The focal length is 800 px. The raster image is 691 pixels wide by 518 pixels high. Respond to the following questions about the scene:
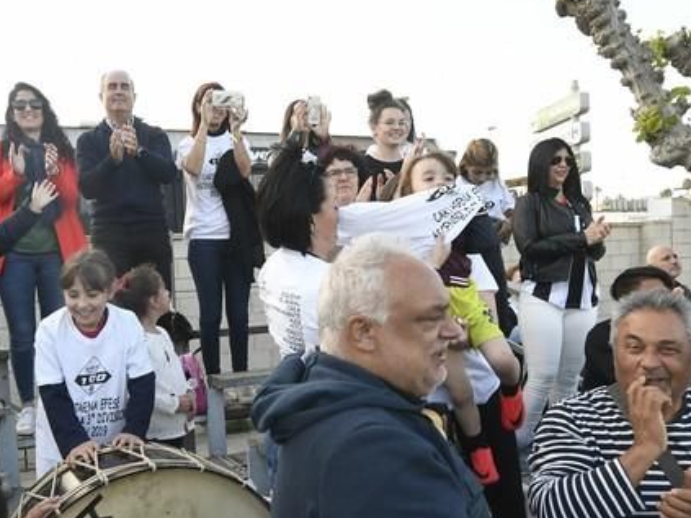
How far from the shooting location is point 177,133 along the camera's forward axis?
9011 mm

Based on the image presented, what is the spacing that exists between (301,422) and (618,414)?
48.6 inches

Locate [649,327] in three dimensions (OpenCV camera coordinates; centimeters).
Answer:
(86, 20, 234)

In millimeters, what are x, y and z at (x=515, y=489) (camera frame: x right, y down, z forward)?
(679, 926, 3239)

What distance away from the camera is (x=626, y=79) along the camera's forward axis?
27.5ft

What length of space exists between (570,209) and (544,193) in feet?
0.62

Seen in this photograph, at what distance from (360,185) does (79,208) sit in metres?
1.70

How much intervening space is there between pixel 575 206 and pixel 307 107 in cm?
172

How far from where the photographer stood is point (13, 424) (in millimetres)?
3724

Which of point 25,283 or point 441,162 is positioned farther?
point 25,283

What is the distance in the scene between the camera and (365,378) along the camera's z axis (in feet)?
4.96

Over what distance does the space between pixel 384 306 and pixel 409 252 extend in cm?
17

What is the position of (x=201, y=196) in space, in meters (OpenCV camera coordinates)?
(-0.87, -0.38, 4.84)

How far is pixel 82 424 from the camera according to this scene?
123 inches

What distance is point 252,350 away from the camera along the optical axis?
7.78 metres

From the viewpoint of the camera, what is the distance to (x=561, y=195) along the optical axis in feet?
16.3

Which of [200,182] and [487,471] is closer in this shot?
[487,471]

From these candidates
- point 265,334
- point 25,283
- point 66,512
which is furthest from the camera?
point 265,334

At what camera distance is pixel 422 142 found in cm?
450

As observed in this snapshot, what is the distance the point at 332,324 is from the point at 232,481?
0.88 metres

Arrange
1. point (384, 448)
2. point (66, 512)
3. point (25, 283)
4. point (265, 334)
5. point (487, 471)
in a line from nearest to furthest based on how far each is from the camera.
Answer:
point (384, 448) → point (66, 512) → point (487, 471) → point (25, 283) → point (265, 334)

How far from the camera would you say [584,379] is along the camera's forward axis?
3304 millimetres

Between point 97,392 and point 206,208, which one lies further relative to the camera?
point 206,208
